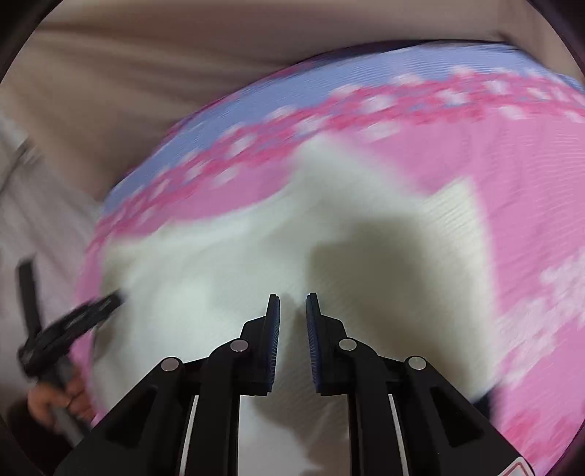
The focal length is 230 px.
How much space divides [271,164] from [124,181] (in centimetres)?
66.5

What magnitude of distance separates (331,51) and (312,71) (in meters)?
0.119

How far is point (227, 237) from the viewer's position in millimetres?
238

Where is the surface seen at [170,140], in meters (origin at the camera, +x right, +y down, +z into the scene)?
(-0.347, -0.293, 0.523)

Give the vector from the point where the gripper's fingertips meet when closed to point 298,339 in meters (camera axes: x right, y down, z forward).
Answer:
(0.002, 0.034, 0.031)

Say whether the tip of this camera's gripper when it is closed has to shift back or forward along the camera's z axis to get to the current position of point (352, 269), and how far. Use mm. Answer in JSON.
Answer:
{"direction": "forward", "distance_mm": 38}

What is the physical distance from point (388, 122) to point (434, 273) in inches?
6.89

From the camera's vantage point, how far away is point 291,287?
0.181m

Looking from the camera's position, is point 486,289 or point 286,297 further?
point 286,297

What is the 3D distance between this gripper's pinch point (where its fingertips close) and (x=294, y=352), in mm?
52

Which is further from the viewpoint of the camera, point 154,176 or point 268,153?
point 154,176

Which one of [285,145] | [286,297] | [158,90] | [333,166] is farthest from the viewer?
[158,90]

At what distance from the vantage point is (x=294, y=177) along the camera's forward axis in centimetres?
23.6

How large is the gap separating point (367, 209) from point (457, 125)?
155 mm

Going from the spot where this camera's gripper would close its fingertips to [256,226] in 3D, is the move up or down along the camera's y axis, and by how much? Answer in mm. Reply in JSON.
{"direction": "up", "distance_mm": 55}

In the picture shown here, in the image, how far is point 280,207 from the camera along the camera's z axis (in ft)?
0.739

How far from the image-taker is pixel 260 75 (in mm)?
421

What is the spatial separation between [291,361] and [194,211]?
240 mm

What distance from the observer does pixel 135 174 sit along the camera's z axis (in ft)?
1.832

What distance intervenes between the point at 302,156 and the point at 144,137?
0.597 m

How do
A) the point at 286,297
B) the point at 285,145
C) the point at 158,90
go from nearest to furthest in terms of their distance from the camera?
1. the point at 286,297
2. the point at 285,145
3. the point at 158,90

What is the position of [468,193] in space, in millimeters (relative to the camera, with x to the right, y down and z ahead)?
(146, -43, 146)

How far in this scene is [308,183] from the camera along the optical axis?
0.223 metres

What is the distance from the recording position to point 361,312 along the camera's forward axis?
0.151m

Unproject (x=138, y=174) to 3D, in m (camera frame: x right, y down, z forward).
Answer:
(-0.466, -0.211, 0.543)

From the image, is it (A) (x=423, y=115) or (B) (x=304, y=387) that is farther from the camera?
(A) (x=423, y=115)

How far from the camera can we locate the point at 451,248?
0.139 m
